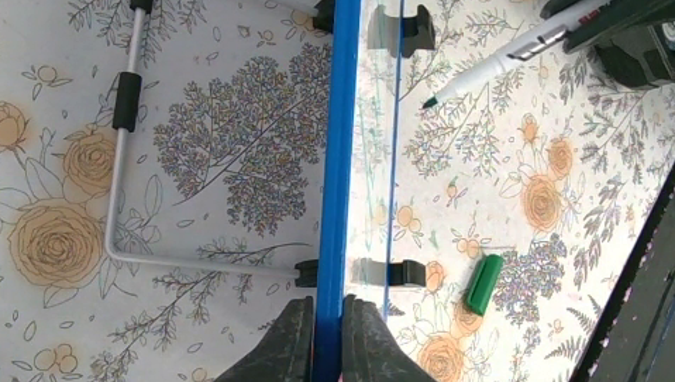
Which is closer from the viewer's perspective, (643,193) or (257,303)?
(257,303)

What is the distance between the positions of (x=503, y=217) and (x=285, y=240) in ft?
0.563

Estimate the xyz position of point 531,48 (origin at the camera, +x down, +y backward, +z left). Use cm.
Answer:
(-5.6, -24.3, -7.7)

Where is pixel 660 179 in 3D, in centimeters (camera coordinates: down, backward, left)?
(-1.0, -53.1, -28.4)

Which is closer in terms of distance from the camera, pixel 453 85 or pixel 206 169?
pixel 453 85

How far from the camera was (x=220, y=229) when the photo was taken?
312 millimetres

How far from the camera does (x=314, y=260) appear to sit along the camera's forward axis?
1.109 ft

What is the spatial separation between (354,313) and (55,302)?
0.635 feet

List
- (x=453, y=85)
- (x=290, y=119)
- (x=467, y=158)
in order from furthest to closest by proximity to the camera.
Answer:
(x=467, y=158) > (x=290, y=119) > (x=453, y=85)

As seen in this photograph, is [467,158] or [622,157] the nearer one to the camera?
[467,158]

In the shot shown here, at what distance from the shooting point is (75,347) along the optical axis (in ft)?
0.884

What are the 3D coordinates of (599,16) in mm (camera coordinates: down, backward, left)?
(-66, -233, -99)

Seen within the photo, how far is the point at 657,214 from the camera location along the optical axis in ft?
1.726

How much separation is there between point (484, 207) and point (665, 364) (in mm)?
251

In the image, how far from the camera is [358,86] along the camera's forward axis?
0.457 ft

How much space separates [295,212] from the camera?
13.24 inches

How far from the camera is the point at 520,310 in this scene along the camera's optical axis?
42.4 centimetres

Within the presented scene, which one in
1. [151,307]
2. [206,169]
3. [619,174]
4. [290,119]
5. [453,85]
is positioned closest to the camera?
[453,85]

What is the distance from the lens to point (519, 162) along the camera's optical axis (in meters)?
0.436

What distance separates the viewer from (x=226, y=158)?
31.8 cm

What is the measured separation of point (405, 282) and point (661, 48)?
11.21 inches

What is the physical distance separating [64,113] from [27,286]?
7.9cm

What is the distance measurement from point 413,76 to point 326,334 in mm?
290
